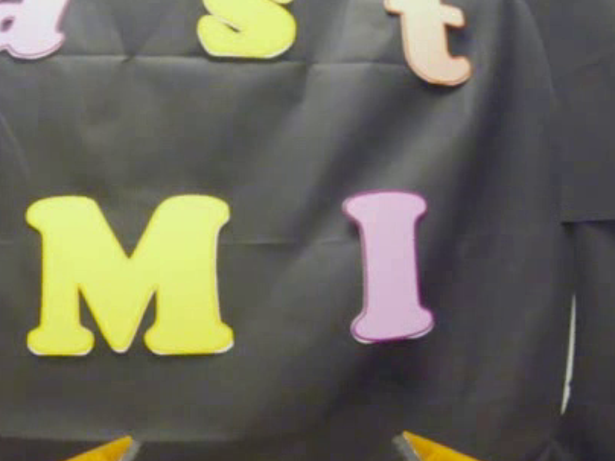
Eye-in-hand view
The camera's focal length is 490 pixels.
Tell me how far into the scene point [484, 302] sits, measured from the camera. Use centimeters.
Maybe 87.3 centimeters.
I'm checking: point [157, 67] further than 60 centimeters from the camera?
yes
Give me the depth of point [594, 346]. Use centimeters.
Estimated at 83.1 centimeters.
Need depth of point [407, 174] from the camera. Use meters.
Around 0.861 meters.
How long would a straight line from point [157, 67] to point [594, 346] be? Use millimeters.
Just about 1021 millimeters.
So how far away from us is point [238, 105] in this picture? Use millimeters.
Depth: 824 millimeters.
